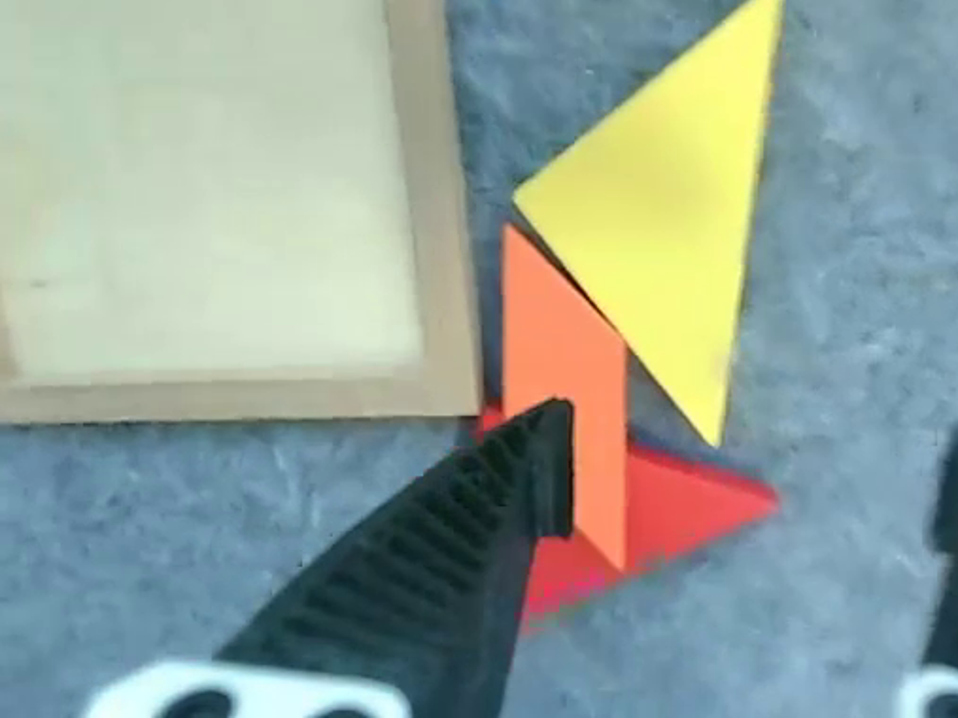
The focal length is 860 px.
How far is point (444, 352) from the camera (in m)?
0.20
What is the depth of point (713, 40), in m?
0.18
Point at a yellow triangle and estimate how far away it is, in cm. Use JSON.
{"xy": [645, 206], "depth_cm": 19.1}
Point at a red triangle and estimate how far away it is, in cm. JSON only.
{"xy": [683, 505], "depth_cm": 20.0}
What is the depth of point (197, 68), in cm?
19.9
